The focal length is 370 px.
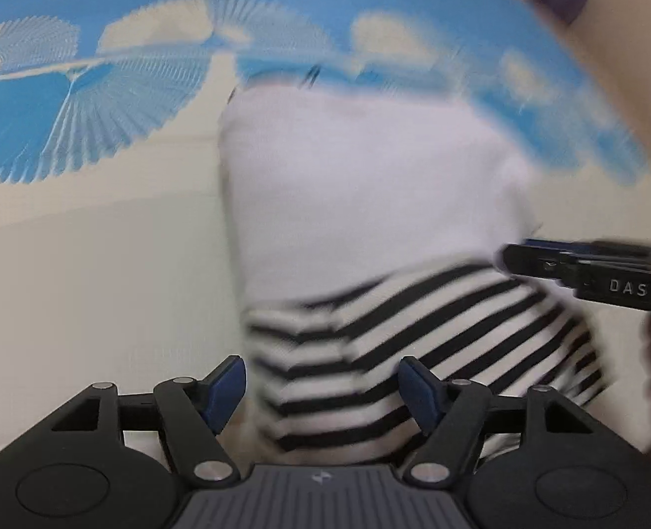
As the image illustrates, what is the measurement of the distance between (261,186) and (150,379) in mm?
119

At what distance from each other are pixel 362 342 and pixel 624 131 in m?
0.953

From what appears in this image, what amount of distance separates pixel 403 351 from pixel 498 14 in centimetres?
101.1

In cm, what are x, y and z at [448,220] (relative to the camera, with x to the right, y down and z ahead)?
(6.4, -2.4, 18.5)

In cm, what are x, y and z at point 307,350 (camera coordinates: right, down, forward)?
(-0.7, 3.5, 14.7)

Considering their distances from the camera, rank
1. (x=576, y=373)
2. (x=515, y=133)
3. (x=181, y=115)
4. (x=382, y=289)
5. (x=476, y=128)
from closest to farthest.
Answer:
(x=382, y=289) → (x=576, y=373) → (x=476, y=128) → (x=181, y=115) → (x=515, y=133)

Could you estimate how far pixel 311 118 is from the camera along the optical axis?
0.182m

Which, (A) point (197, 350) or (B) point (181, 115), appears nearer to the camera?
(A) point (197, 350)

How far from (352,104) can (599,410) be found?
349mm

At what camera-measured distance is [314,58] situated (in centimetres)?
35.6

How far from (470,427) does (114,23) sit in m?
0.479

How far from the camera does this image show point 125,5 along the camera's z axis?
0.324m

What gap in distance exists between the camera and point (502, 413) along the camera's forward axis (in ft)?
0.271

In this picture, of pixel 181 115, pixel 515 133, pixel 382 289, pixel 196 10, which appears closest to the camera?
pixel 382 289

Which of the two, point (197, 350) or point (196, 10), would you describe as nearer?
point (197, 350)

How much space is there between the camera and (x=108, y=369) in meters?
0.172

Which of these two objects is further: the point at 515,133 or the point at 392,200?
the point at 515,133

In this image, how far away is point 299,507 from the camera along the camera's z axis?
0.050 metres

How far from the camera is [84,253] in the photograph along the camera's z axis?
0.196 metres

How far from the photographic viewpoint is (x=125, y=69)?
275mm

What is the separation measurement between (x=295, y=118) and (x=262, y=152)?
1.12 inches

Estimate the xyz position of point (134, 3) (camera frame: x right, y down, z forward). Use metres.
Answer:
(-0.241, -0.332, 0.331)

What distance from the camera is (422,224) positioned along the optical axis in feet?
0.581
